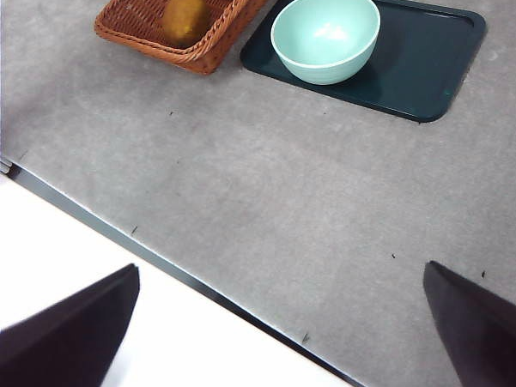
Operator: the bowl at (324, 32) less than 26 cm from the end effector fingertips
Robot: no
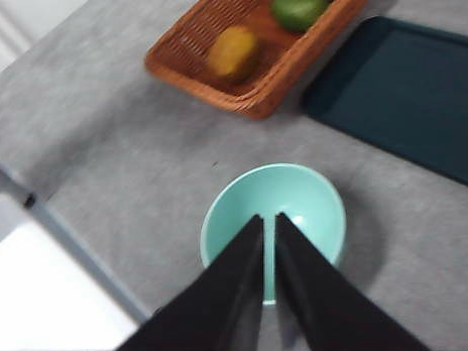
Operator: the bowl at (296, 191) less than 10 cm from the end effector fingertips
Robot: no
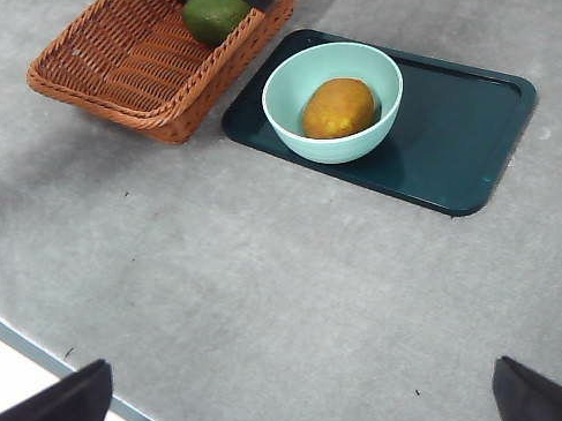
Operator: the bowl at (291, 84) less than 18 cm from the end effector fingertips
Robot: no
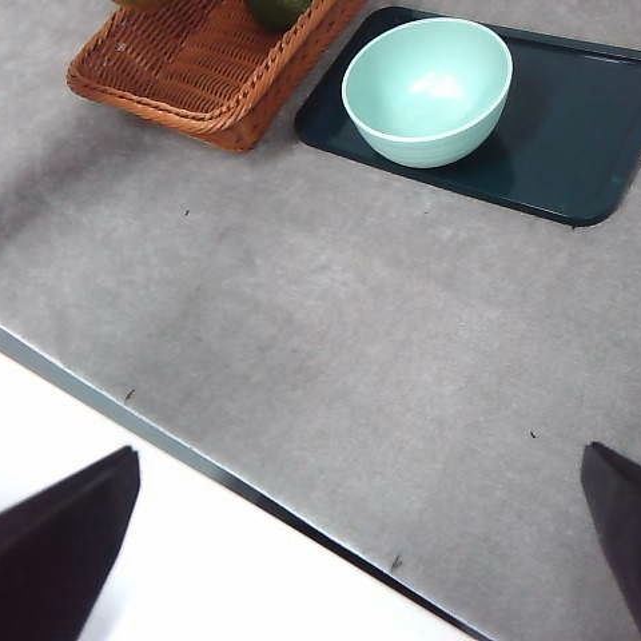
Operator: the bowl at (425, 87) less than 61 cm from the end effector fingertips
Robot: yes
